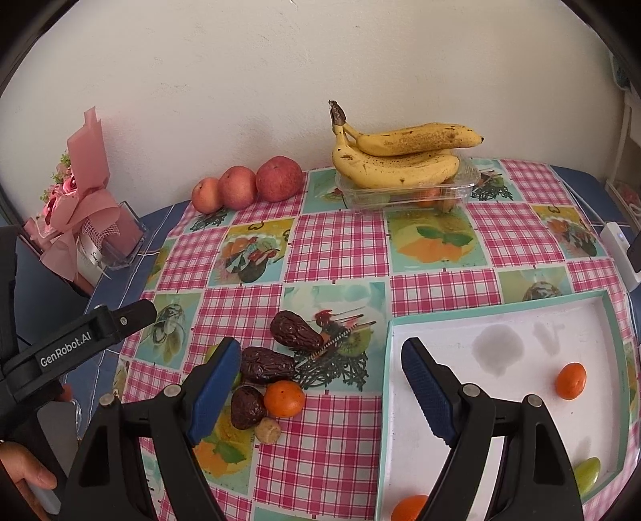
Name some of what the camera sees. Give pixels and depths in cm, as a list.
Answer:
- tray [389, 401]: 18.0 cm

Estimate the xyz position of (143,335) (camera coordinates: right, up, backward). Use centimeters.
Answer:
(-27.5, -9.3, -30.5)

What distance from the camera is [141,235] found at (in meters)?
0.463

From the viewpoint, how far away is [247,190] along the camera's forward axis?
0.381 metres

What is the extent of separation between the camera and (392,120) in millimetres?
331

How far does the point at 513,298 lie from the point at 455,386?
0.202 m

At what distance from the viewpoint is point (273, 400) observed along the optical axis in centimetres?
18.7

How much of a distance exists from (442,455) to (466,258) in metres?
0.202

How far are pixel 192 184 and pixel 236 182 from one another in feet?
0.629

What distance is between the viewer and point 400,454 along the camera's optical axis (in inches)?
6.16

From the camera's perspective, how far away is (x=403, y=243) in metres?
0.273

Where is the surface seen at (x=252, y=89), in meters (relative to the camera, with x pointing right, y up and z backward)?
(-0.112, 0.309, -0.312)

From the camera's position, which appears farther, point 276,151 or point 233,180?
point 276,151

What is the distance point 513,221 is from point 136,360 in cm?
57.8

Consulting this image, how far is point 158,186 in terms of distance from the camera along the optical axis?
1.570ft

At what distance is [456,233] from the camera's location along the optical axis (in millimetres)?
262

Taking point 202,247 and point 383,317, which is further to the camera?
point 202,247

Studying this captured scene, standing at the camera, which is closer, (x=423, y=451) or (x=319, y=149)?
(x=423, y=451)
